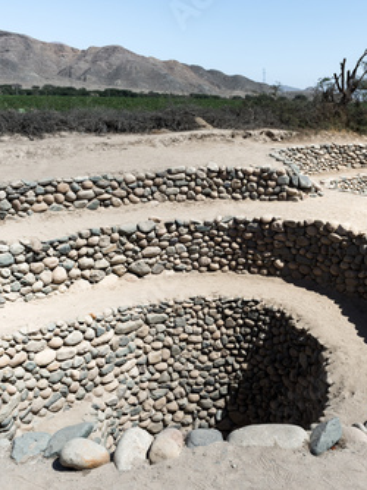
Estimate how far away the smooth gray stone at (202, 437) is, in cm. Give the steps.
Edge pixels: (185, 439), (222, 434)
True size ≈ 29.7 cm
Size in the image = √((222 − 185)² + (439 − 434)²) = 37 px
Focal length ≈ 490 px
Distance = focal length × true size ÷ size in the image = 490 × 29.7 ÷ 37 = 393.3 cm
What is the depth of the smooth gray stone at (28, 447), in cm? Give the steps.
Edge pixels: (10, 453), (51, 436)
True size ≈ 35.7 cm
Size in the image = √((51 − 10)² + (453 − 436)²) = 44 px
Distance = focal length × true size ÷ size in the image = 490 × 35.7 ÷ 44 = 397.6 cm
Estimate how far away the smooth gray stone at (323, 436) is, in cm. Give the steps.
Edge pixels: (308, 446), (342, 425)
True size ≈ 30.1 cm
Size in the image = √((342 − 308)² + (446 − 425)²) = 40 px
Distance = focal length × true size ÷ size in the image = 490 × 30.1 ÷ 40 = 368.7 cm
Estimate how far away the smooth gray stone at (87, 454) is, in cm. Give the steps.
Edge pixels: (58, 456), (110, 456)
True size ≈ 39.3 cm
Size in the image = 110 − 58 = 52 px
Distance = focal length × true size ÷ size in the image = 490 × 39.3 ÷ 52 = 370.3 cm
